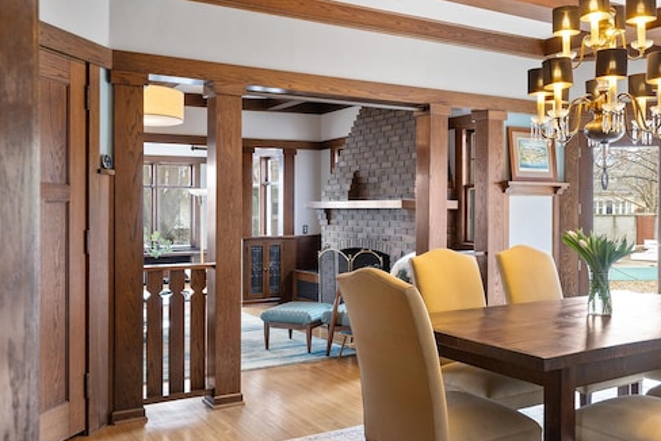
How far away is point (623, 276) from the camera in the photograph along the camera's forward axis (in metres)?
5.91

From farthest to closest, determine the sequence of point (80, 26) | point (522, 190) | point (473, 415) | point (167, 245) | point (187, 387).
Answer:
1. point (167, 245)
2. point (522, 190)
3. point (187, 387)
4. point (80, 26)
5. point (473, 415)

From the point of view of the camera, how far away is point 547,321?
2.96 meters

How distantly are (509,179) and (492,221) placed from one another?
411 millimetres

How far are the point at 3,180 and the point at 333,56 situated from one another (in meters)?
3.92

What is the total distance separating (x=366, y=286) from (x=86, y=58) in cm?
221

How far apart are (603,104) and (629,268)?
3.32 meters

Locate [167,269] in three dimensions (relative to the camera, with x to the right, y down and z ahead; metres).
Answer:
(-1.03, 0.31, 4.26)

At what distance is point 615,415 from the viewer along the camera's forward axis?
2.45m

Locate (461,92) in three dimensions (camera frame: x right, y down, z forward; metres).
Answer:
(1.04, -1.02, 5.27)

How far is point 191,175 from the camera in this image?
9.76 meters

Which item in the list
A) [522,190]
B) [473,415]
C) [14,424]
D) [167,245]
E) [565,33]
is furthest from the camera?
[167,245]

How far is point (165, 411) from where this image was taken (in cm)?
420

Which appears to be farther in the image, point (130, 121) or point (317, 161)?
point (317, 161)

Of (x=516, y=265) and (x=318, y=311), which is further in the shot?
(x=318, y=311)

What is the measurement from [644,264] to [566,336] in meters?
3.75

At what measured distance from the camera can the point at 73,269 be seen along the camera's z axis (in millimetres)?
3673

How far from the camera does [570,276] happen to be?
5833mm

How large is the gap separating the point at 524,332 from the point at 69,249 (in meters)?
2.41

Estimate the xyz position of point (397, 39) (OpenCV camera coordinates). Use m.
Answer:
(0.50, -1.34, 4.95)

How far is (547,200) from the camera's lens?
576 cm

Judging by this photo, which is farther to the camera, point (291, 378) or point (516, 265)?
point (291, 378)

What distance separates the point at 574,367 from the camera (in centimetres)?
233
